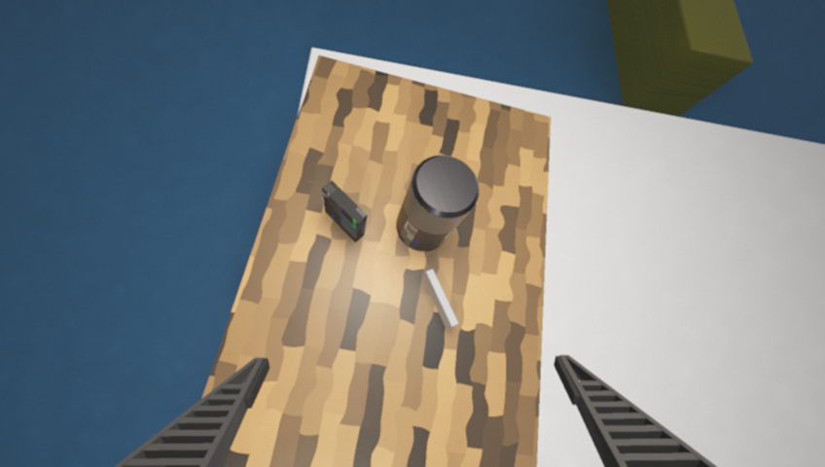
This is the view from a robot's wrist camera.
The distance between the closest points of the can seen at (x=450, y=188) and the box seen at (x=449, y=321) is 2.6 centimeters.
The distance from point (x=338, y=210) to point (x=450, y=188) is 12.8 centimeters.
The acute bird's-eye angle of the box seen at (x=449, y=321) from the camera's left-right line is 65°.
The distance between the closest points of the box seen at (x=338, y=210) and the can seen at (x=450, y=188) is 3.9 centimeters.
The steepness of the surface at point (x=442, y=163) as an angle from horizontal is 0°.
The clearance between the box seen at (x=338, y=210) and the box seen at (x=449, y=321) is 8.4 centimeters.
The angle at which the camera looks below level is 69°.
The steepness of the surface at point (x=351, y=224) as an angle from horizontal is 89°.
